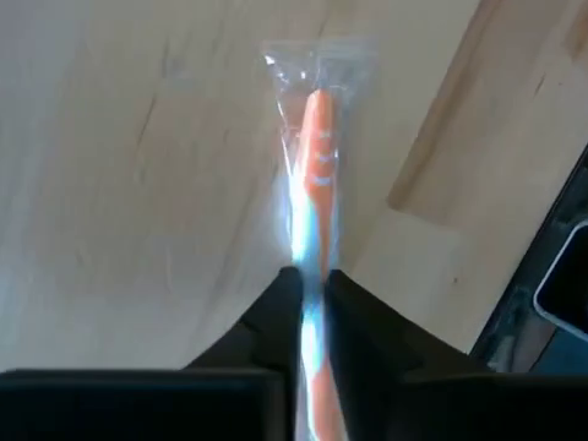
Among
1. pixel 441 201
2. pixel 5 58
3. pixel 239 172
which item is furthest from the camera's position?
pixel 441 201

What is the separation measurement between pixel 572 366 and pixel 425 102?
5.22 inches

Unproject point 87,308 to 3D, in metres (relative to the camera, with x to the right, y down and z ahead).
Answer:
(-0.043, 0.018, 0.080)

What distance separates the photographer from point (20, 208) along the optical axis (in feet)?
0.225

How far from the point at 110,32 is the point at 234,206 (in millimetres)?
40

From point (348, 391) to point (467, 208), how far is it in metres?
0.077

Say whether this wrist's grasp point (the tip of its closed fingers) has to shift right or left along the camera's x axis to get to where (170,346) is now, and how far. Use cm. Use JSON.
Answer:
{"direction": "left", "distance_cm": 3.5}

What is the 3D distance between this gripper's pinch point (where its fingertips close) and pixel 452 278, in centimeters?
6.2

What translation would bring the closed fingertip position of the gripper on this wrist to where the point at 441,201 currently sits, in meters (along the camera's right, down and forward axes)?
(0.040, -0.026, 0.011)

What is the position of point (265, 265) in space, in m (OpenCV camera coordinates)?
(-0.007, 0.011, 0.097)

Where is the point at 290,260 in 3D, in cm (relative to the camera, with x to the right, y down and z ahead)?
(-0.1, 1.0, 10.0)

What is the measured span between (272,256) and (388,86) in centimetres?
4.8

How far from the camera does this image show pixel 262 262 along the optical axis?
0.096 metres

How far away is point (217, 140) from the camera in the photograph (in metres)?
0.078

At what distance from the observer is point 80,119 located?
6.5cm

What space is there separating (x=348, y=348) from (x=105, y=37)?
7.1cm

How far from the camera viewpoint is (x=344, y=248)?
10.7 centimetres

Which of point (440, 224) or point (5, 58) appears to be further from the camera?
point (440, 224)

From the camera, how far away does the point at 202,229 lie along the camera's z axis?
0.278ft

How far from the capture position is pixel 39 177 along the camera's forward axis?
68 mm

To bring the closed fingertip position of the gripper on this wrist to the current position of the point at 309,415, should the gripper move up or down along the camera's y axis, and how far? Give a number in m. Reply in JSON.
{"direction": "down", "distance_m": 0.031}

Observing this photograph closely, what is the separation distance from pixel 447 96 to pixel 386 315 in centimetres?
6.1

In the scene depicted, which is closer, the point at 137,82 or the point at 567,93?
the point at 137,82

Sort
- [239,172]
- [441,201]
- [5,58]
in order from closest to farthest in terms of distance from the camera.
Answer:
[5,58] < [239,172] < [441,201]

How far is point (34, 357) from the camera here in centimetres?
8.1

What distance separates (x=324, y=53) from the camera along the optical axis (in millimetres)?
82

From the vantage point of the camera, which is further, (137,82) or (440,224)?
(440,224)
